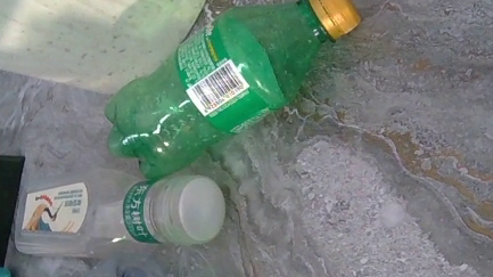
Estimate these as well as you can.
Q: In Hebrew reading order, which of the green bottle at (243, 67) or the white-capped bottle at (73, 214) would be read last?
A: the white-capped bottle
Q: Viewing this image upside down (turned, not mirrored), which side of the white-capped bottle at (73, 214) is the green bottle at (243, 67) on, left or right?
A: left
